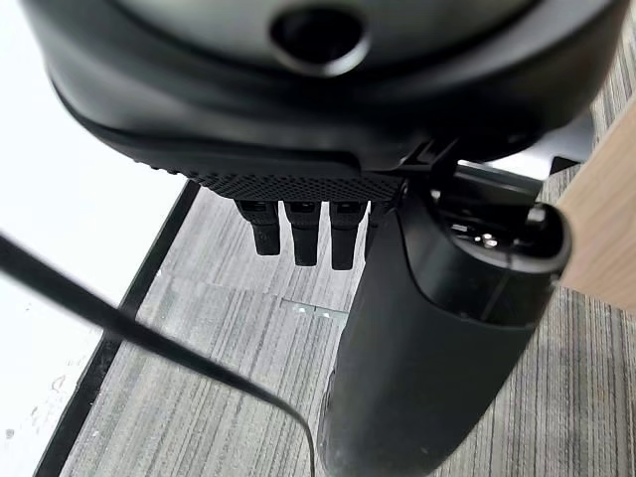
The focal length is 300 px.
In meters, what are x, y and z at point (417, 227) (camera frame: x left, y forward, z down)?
(-0.016, 0.057, -0.004)

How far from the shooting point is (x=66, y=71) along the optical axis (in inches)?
1.98

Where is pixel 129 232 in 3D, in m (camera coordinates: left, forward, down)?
(0.380, 0.563, -0.032)

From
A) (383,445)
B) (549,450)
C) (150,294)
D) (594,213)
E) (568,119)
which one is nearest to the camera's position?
(568,119)

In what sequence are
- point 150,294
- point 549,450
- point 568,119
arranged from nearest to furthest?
point 568,119 < point 549,450 < point 150,294

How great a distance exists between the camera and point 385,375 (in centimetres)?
6.8

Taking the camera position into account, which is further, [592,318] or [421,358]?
[592,318]

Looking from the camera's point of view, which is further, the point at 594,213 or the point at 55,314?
the point at 55,314

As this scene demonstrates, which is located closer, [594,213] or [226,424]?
[594,213]

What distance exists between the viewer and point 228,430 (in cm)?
46.2

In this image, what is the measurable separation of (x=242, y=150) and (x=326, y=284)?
0.489 metres

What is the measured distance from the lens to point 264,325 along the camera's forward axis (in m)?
0.525

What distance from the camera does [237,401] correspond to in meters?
0.478

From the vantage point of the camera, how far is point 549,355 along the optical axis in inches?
16.72

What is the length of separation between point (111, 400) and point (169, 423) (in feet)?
0.376

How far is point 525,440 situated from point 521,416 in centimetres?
2.8

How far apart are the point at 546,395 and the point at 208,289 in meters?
0.560

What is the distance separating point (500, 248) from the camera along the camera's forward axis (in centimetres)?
5.3

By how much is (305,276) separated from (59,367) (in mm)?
417

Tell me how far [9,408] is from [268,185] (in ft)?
1.974

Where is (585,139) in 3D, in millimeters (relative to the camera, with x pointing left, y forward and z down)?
(-50, 59, -22)

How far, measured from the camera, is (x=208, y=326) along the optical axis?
536mm

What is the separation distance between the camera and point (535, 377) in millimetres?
417
